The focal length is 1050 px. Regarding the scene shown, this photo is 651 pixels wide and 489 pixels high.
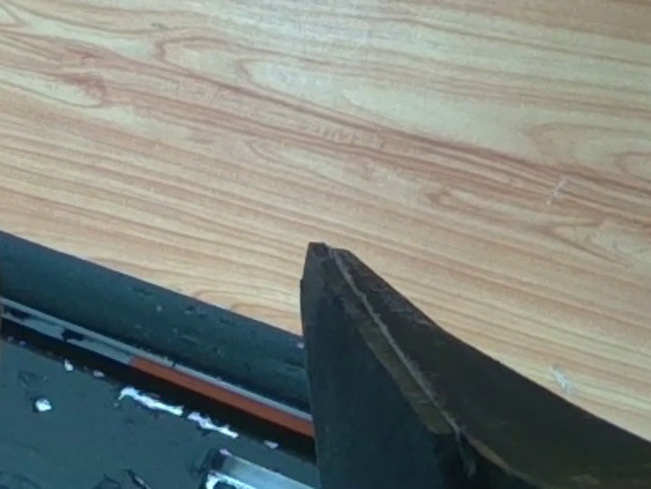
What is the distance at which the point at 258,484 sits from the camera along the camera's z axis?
1.088ft

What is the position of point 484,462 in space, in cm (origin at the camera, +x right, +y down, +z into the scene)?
(1.0, 1.4, 7.5)

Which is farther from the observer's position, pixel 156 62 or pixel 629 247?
pixel 156 62

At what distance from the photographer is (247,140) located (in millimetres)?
288

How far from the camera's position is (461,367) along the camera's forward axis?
0.328 feet

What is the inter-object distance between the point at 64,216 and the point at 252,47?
0.290 feet

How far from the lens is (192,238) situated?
306 millimetres

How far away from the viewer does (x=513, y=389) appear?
0.10 m

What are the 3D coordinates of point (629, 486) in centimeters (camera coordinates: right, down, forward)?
(1.8, 1.4, 6.8)

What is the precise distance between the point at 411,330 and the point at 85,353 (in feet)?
0.83

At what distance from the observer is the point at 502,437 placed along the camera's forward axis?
0.271 ft

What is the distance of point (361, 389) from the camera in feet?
0.34

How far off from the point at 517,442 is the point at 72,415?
0.29 metres

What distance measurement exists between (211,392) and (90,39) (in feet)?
0.40

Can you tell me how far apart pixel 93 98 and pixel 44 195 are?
0.04 m

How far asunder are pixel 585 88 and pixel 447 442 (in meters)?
0.18

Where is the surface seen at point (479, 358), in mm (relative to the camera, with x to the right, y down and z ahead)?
(14, 10, 104)

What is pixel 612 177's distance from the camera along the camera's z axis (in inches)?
10.18

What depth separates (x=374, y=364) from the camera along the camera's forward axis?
3.95 inches
